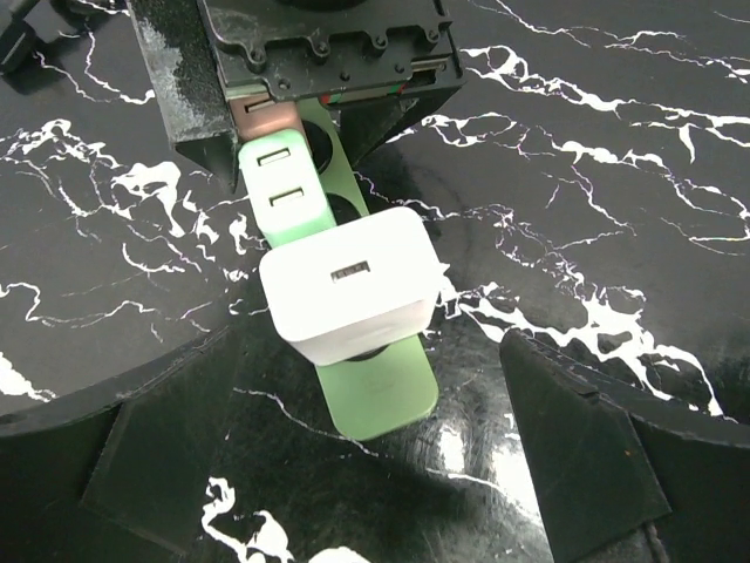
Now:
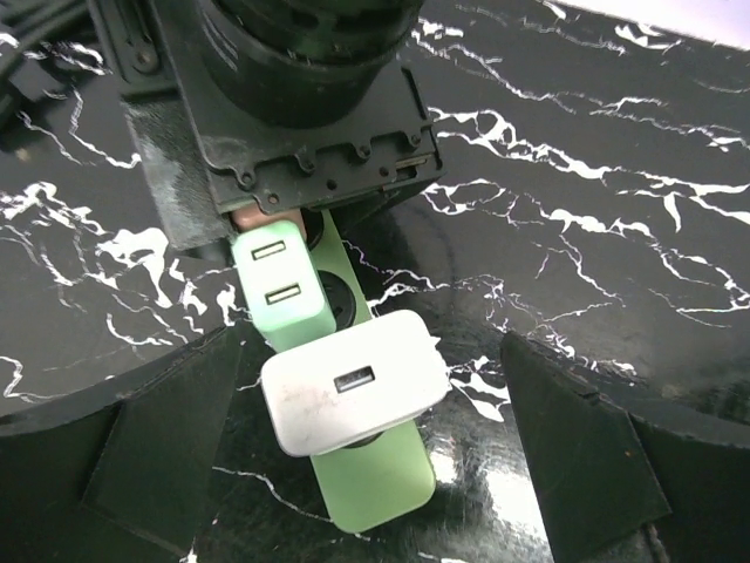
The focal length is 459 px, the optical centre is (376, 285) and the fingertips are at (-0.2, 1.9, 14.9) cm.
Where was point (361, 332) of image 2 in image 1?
[358, 227]
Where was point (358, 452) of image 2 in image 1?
[362, 365]
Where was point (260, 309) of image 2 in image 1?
[264, 210]
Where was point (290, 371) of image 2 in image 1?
[287, 263]
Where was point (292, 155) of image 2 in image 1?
[304, 38]
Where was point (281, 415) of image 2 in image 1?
[278, 303]
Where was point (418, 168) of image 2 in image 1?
[436, 74]
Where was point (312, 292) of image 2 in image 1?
[314, 195]
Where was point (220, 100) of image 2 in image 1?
out of view
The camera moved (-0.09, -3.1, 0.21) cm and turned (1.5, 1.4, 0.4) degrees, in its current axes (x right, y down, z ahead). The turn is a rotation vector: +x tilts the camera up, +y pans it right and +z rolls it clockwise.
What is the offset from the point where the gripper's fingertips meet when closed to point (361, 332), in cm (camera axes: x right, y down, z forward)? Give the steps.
Match in image 1: (358, 227)
Lens distortion: small
With the camera's turn undone = (358, 227) rotated by (-1.5, -1.4, -0.4) degrees = (346, 239)
Parallax in y = 239 - 332 = -93 px
Pixels from centre = 239 - 285 = -46 px
Depth = (focal length × move down - pixels from centre × move ahead) / parallax = (459 × (-3.1) - (-46) × 0.21) / (-93) = (-1422.9 - (-9.66)) / (-93) = -1413.24 / (-93) = 15.2 cm
Right of the camera = (x - centre x) × depth / focal length = (361 - 376) × 15.2 / 459 = -0.5 cm
Down from the camera = (y - centre y) × depth / focal length = (332 - 285) × 15.2 / 459 = 1.6 cm
From the fingertips = (right, down, depth) - fingertips = (-0.5, 1.6, 15.2) - (-0.2, 1.9, 14.9) = (-0.3, -0.3, 0.3) cm
Between the fingers? yes
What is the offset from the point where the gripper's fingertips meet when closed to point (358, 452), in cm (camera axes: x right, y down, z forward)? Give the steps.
Match in image 1: (362, 365)
Lens distortion: small
With the camera's turn undone = (362, 365) rotated by (-1.5, -1.4, -0.4) degrees = (351, 378)
Parallax in y = 378 - 452 = -74 px
Pixels from centre = 378 - 285 = 93 px
Depth = (focal length × move down - pixels from centre × move ahead) / parallax = (459 × (-3.1) - 93 × 0.21) / (-74) = (-1422.9 - 19.53) / (-74) = -1442.43 / (-74) = 19.5 cm
Right of the camera = (x - centre x) × depth / focal length = (358 - 376) × 19.5 / 459 = -0.8 cm
Down from the camera = (y - centre y) × depth / focal length = (452 - 285) × 19.5 / 459 = 7.1 cm
From the fingertips = (right, down, depth) - fingertips = (-0.8, 7.1, 19.5) - (-0.2, 1.9, 14.9) = (-0.6, 5.2, 4.6) cm
Between the fingers? no
